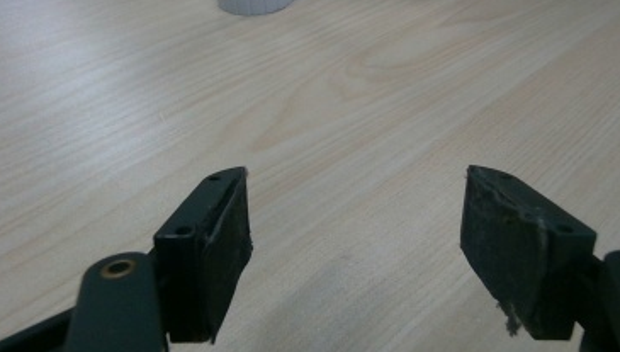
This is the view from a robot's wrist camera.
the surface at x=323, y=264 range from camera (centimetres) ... 14
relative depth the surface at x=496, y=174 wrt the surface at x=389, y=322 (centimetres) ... -3
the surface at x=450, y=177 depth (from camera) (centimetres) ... 16
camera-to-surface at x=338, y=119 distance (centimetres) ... 19
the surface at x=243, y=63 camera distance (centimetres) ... 22
